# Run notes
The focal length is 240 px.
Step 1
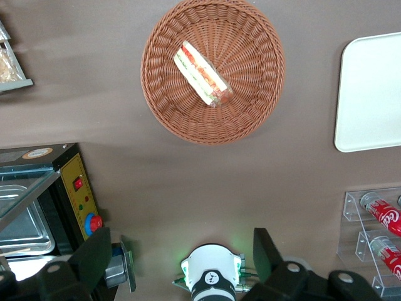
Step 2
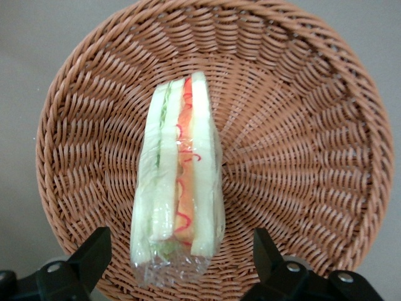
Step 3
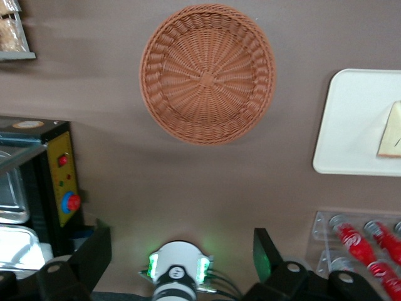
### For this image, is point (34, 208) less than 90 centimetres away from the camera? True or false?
true

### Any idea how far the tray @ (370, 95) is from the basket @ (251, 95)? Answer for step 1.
roughly 28.5 centimetres

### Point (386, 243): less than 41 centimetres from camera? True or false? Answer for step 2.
true

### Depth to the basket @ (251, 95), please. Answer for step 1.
It's about 54.7 centimetres away.

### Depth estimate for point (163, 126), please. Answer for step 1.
Looks like 59.0 centimetres.

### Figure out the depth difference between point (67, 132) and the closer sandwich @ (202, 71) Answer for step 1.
Close to 13.4 centimetres.

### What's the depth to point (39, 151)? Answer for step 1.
56.1 centimetres, roughly.

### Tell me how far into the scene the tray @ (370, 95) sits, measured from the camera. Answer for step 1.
Somewhere near 56.4 centimetres.

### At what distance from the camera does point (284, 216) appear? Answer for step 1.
70.0 centimetres or so.

